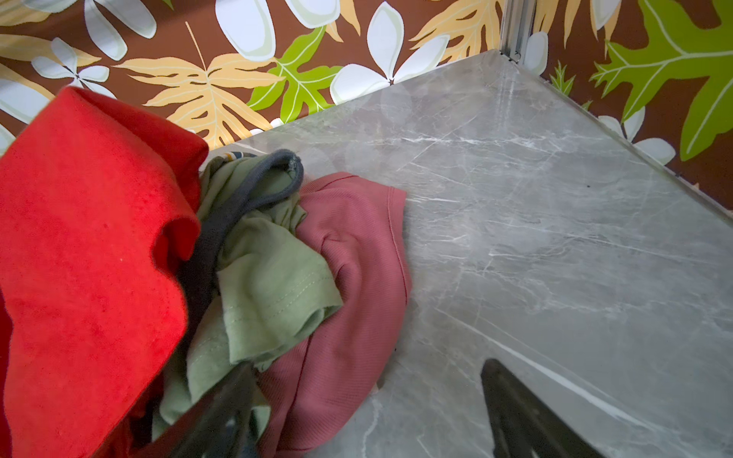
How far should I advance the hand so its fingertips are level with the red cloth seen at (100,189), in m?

0.038 m.

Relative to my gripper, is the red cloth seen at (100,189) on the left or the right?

Left.

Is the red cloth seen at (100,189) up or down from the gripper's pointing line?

Up.

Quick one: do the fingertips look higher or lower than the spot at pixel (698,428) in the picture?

Higher.

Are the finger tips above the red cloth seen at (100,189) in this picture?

No.

